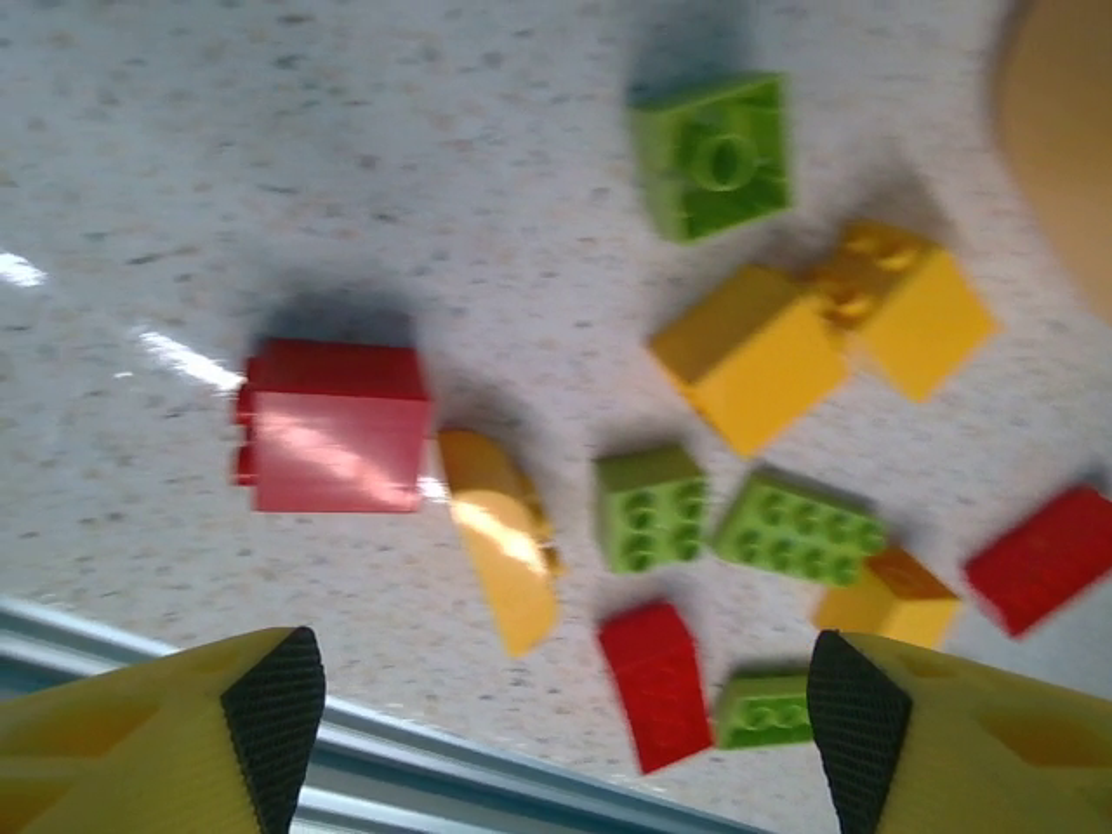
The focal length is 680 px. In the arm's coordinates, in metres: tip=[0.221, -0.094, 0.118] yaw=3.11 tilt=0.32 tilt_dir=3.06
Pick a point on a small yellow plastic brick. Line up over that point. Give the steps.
Small yellow plastic brick: pixel (751, 355)
Going straight down, the gripper lands at: (443, 365)
Error right in the picture ≈ 0.075 m
Error up in the picture ≈ 0.006 m
Picture right, in the arm's axes = (cos(yaw), sin(yaw)) = (cos(3.11), sin(3.11)) = (-1.000, 0.032)
Picture up, in the arm's axes = (-sin(yaw), cos(yaw)) = (-0.032, -1.000)
Move = error right × picture right + error up × picture up = 0.075 × (-1.000, 0.032) + 0.006 × (-0.032, -1.000) = (-0.075, -0.004) m
Goal = tip + move = (0.221, -0.094) + (-0.075, -0.004) = (0.146, -0.098) m
Distance to move = √((-0.075)² + (-0.004)²) = 0.075 m
Lined up before the move (within 0.02 m)? 0.075 ≥ 0.02, so no
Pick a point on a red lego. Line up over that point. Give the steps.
Red lego: pixel (334, 417)
Going straight down, the gripper lands at: (443, 365)
Error right in the picture ≈ -0.028 m
Error up in the picture ≈ 0.003 m
Picture right, in the arm's axes = (cos(yaw), sin(yaw)) = (cos(3.11), sin(3.11)) = (-1.000, 0.032)
Picture up, in the arm's axes = (-sin(yaw), cos(yaw)) = (-0.032, -1.000)
Move = error right × picture right + error up × picture up = -0.028 × (-1.000, 0.032) + 0.003 × (-0.032, -1.000) = (0.028, -0.004) m
Goal = tip + move = (0.221, -0.094) + (0.028, -0.004) = (0.249, -0.098) m
Distance to move = √(0.028² + (-0.004)²) = 0.028 m
Lined up before the move (within 0.02 m)? 0.028 ≥ 0.02, so no
